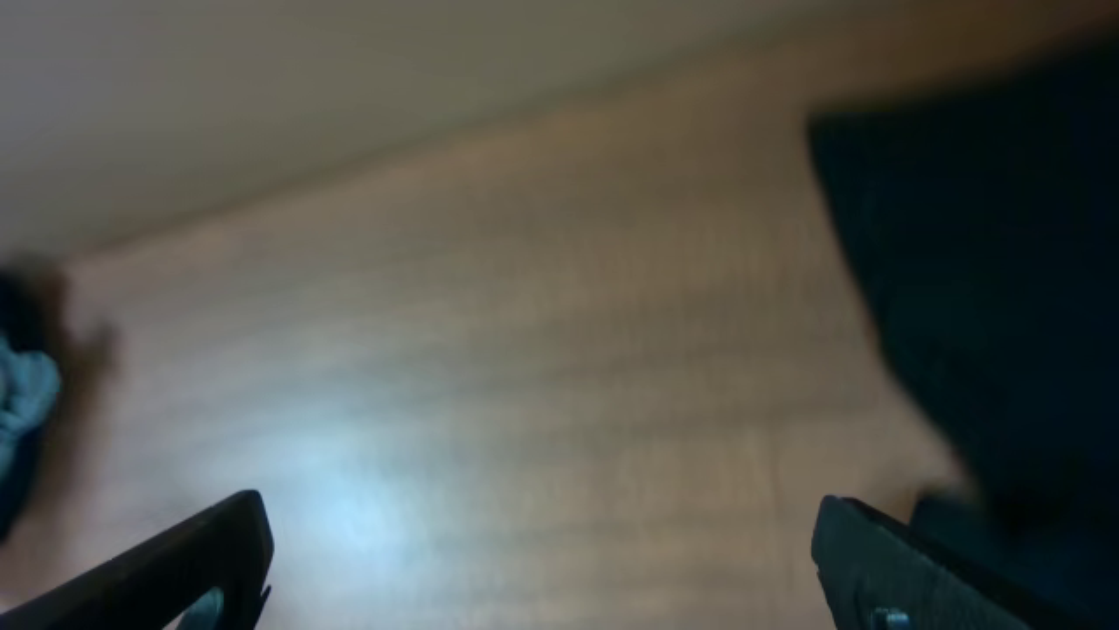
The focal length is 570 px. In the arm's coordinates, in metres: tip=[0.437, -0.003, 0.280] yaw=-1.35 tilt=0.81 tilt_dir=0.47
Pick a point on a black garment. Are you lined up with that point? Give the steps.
Black garment: pixel (969, 177)
Spot straight below the gripper: (668, 523)
Gap right in the picture ≈ 0.203 m
Gap up in the picture ≈ 0.209 m
Picture right, in the arm's axes = (cos(yaw), sin(yaw)) = (cos(-1.35), sin(-1.35)) = (0.219, -0.976)
Picture up, in the arm's axes = (-sin(yaw), cos(yaw)) = (0.976, 0.219)
Move = gap right × picture right + gap up × picture up = 0.203 × (0.219, -0.976) + 0.209 × (0.976, 0.219) = (0.248, -0.152) m
Target = tip + move = (0.437, -0.003) + (0.248, -0.152) = (0.685, -0.155) m
Distance to move = √(0.248² + (-0.152)²) = 0.291 m
Lined up (within 0.02 m)? 0.291 ≥ 0.02, so no
